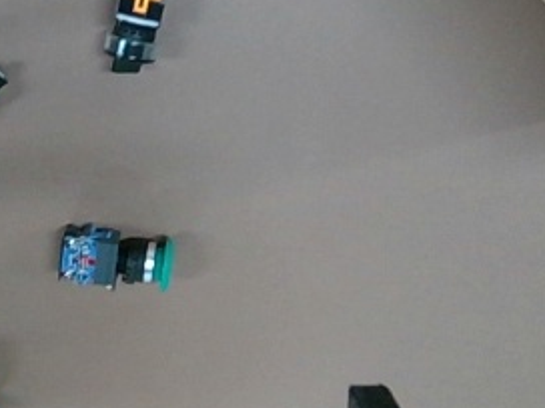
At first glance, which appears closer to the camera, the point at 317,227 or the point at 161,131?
the point at 161,131

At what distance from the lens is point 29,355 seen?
0.58 meters

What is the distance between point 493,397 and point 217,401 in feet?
0.71

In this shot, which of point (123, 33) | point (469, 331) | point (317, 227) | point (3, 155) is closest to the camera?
point (123, 33)

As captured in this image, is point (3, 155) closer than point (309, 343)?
Yes

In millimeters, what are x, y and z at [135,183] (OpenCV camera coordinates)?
(-98, -15, 547)

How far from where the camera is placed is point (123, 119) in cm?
52.9

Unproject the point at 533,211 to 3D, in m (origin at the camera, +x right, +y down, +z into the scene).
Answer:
(0.189, 0.003, 0.598)

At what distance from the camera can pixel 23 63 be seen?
0.51m

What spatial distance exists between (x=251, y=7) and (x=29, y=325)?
11.28 inches

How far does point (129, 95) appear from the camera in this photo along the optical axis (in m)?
0.52

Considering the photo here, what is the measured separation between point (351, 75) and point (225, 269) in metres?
0.17

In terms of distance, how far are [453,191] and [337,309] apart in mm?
123

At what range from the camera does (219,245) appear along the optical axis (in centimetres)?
57.4

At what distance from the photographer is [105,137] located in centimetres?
53.2

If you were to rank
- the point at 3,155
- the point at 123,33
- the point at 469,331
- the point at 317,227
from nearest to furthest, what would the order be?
the point at 123,33, the point at 3,155, the point at 317,227, the point at 469,331

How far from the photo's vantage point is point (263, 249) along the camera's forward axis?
0.58 m

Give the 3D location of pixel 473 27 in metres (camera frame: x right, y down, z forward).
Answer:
(0.137, -0.122, 0.542)

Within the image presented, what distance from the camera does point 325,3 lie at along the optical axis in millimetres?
521

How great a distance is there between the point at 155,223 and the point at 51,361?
138 mm

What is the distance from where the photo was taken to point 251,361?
612 millimetres

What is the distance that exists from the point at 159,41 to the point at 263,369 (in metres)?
0.27
